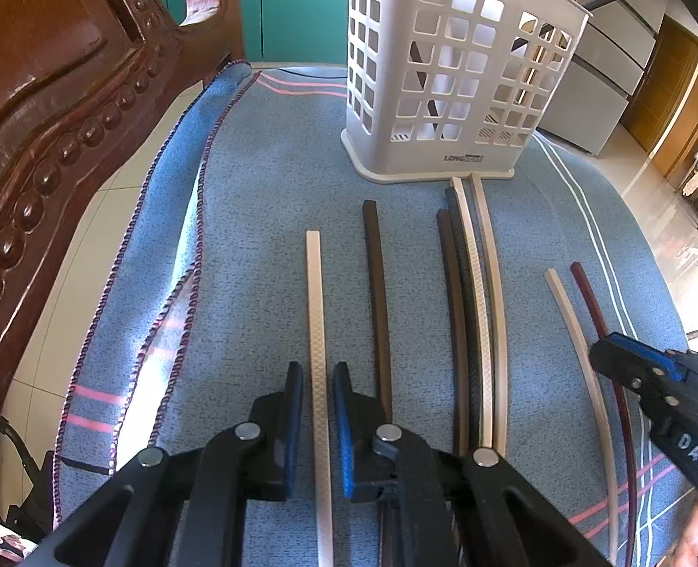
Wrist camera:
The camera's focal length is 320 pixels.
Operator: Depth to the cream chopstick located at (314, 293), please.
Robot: 5.6 inches
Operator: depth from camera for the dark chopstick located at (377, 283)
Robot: 5.8 inches
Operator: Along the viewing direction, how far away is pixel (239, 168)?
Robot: 6.5 inches
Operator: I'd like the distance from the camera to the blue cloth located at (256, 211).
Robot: 6.2 inches
